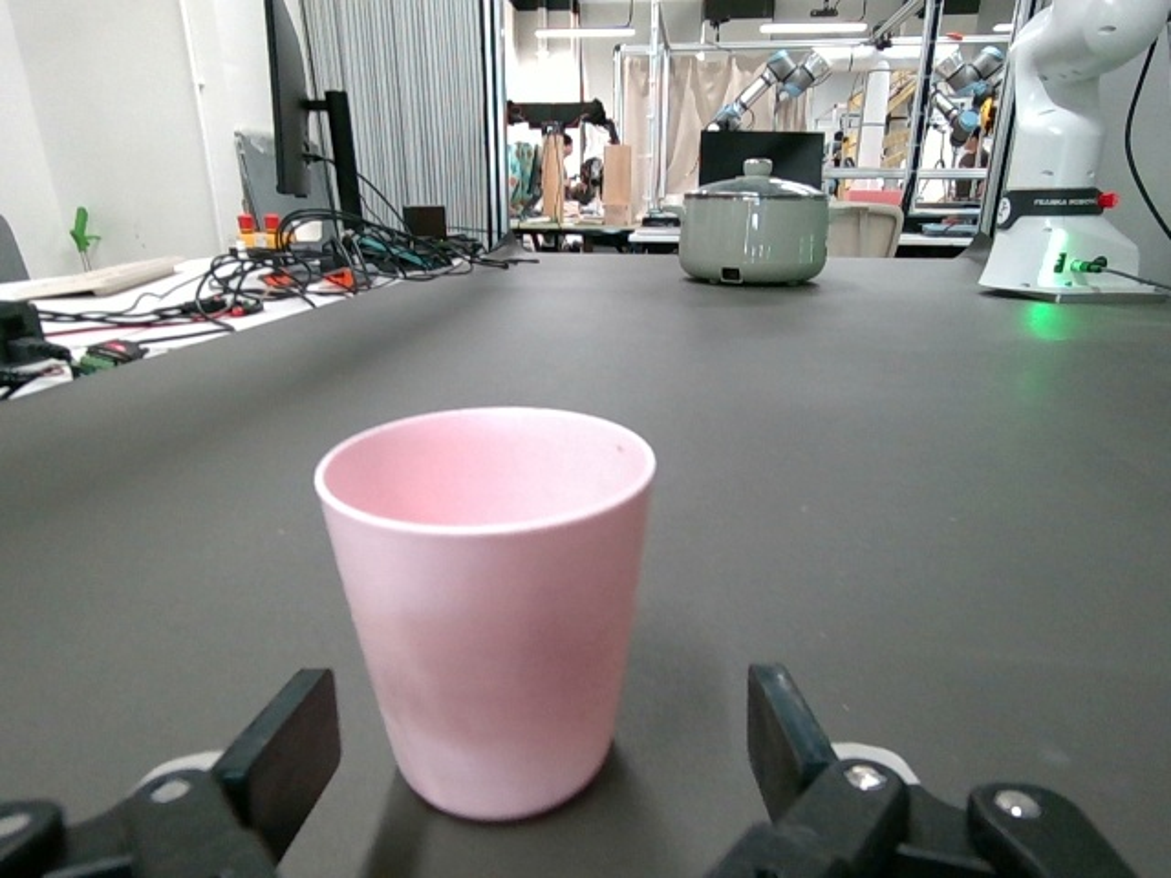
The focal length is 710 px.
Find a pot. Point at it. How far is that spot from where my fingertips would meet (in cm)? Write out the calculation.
Where the fingertips would meet: pixel (546, 714), depth ≈ 16.4 cm
Pot: pixel (754, 227), depth ≈ 108.8 cm
Ahead = object depth - fingertip depth = 108.8 - 16.4 = 92.4 cm
Right of the fingertips ≈ 26.1 cm
Down from the fingertips ≈ -39.9 cm
Total distance = √(ahead² + right² + down²) = √(92.4² + 26.1² + (-39.9)²) = 104.0 cm
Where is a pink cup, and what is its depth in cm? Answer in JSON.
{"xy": [498, 631], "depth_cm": 13.6}
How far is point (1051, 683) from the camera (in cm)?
20.9
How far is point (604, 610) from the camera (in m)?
0.15
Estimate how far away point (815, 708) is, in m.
0.20
